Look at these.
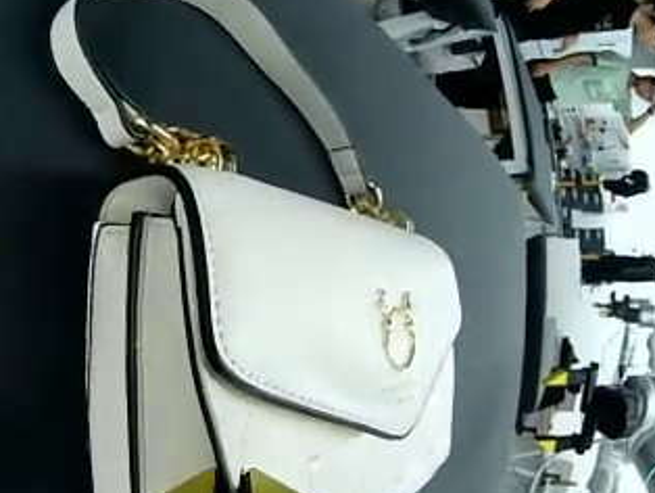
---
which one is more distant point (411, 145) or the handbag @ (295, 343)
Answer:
point (411, 145)
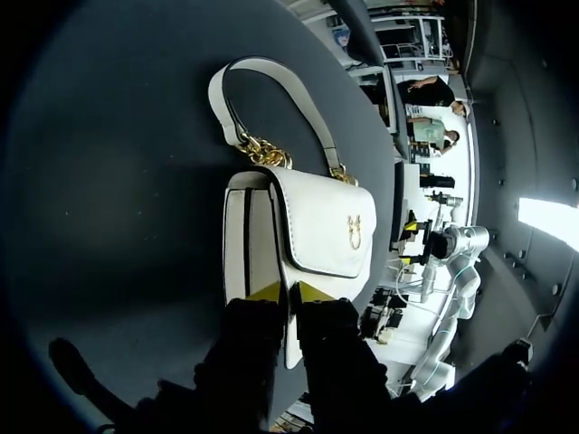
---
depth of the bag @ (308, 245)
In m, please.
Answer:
0.118
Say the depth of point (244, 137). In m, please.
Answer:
0.119
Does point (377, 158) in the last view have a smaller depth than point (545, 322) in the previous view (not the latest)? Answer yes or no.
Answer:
yes
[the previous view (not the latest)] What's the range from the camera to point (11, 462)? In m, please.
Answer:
0.093
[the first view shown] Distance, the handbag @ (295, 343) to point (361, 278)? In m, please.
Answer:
0.045
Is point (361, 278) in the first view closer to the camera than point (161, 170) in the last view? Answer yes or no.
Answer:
no
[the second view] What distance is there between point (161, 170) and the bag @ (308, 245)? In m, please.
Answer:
0.100
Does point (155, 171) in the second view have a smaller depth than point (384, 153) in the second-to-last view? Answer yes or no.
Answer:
yes
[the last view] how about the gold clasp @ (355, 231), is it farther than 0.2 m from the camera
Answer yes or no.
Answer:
no
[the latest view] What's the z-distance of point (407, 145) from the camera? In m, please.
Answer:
2.012
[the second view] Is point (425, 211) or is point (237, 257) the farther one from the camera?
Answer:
point (425, 211)
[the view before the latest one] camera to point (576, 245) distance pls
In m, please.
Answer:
1.692
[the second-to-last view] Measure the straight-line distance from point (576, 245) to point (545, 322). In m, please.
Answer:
0.357
